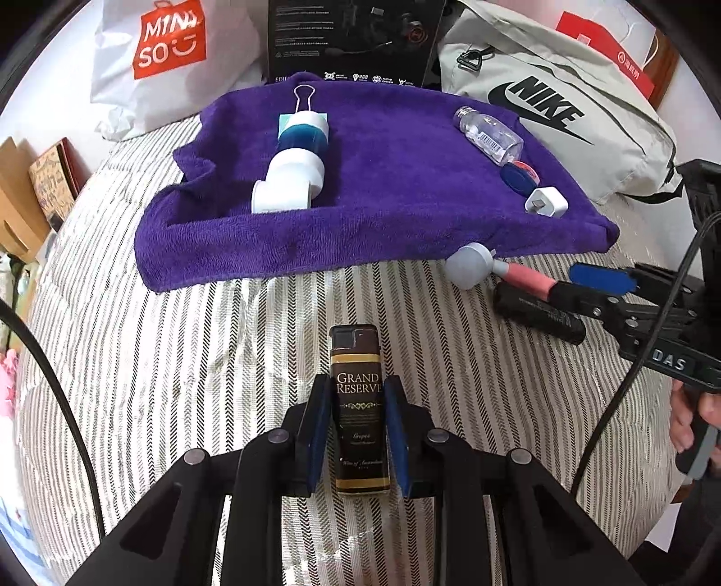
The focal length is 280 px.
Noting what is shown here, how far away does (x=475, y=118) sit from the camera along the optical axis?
21.1 centimetres

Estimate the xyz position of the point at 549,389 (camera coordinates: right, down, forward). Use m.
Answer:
(0.116, 0.046, 0.133)

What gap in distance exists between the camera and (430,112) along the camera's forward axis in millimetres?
234

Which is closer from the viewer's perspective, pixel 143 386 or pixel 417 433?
pixel 417 433

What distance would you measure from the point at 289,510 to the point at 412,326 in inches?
4.27

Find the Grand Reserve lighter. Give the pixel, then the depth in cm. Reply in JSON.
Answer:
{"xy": [359, 405], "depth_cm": 11.1}

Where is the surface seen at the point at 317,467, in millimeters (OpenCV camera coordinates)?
(-12, 47, 75)

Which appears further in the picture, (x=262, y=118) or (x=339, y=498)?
(x=262, y=118)

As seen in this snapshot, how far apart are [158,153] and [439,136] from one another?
0.288 meters

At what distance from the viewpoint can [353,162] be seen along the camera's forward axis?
0.188m

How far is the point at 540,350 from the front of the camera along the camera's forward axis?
0.472ft

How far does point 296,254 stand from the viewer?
0.442 ft

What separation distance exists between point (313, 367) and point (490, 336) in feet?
0.322

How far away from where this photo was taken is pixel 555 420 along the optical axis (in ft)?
0.405

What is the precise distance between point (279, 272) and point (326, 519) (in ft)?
0.404

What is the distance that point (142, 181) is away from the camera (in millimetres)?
175

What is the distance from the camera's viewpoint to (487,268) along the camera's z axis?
0.144m

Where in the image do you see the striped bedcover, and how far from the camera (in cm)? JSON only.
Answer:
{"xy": [180, 360], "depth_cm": 12.0}

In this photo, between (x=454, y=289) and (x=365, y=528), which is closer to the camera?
(x=365, y=528)

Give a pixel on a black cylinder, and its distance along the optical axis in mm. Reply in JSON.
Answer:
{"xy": [540, 315], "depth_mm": 142}
